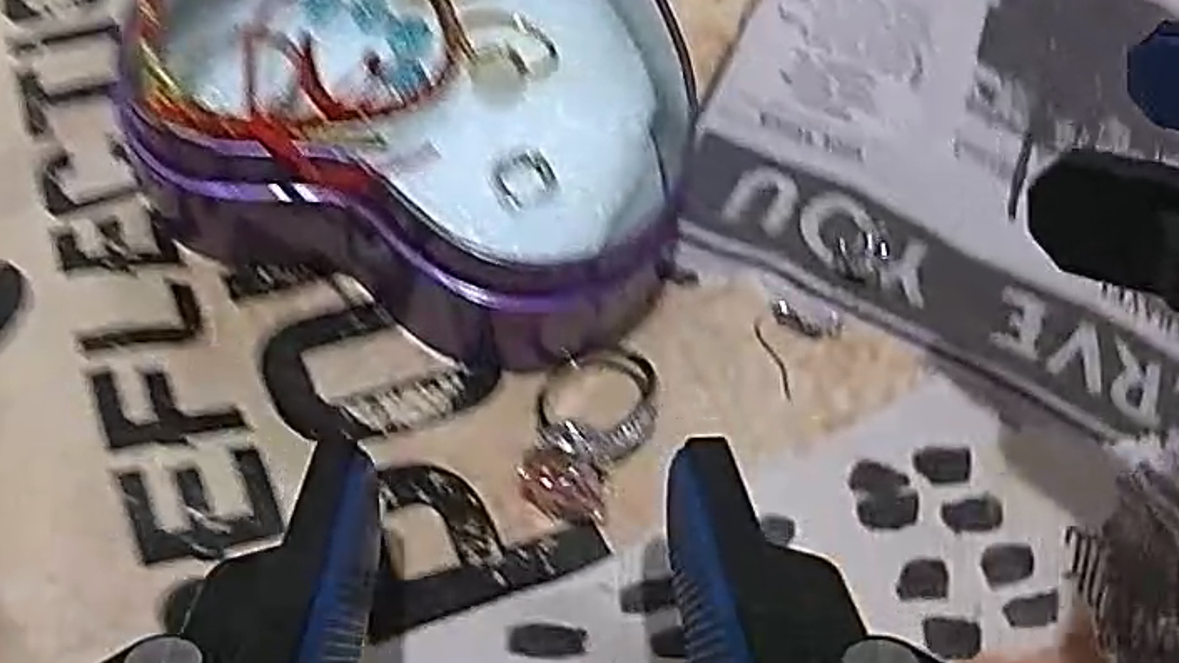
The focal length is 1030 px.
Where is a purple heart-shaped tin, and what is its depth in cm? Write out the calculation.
Pixel: (416, 124)
Endpoints: (174, 229), (676, 24)
Size in the image = √((676 − 174)² + (229 − 24)²) = 542 px
Actual size ≈ 9.7 cm
Depth = focal length × actual size / size in the image = 1030 × 9.7 / 542 = 18.4 cm
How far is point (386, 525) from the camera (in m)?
0.15
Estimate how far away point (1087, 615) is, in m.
0.14
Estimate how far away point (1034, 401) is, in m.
0.17
